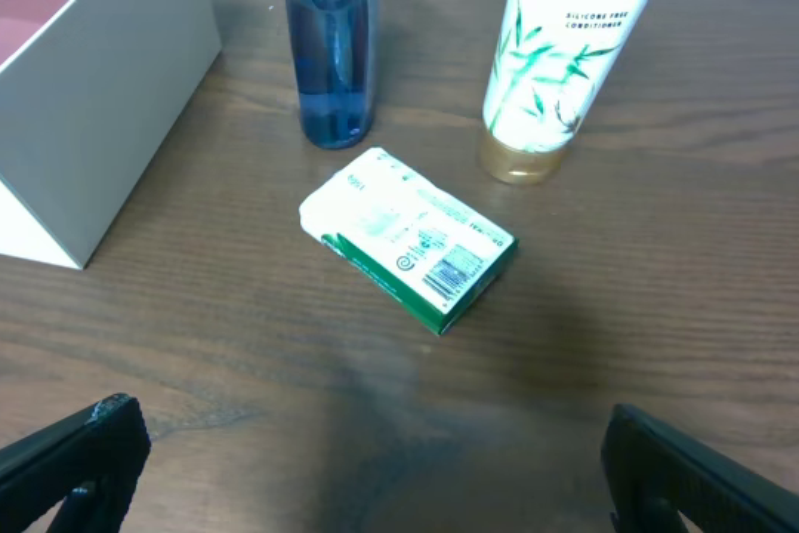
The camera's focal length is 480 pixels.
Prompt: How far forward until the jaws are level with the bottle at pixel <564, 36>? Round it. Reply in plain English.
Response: Around 14 cm forward.

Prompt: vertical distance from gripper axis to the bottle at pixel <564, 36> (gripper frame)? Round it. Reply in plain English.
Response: Jog 7 cm up.

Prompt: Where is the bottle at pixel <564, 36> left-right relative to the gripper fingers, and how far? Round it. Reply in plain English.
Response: Maybe 8 cm right.

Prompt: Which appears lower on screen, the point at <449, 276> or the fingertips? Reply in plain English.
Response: In the photo, the fingertips appear lower than the point at <449, 276>.

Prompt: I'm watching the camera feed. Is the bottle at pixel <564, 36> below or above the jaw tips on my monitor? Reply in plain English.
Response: In the image, the bottle at pixel <564, 36> is above the jaw tips.

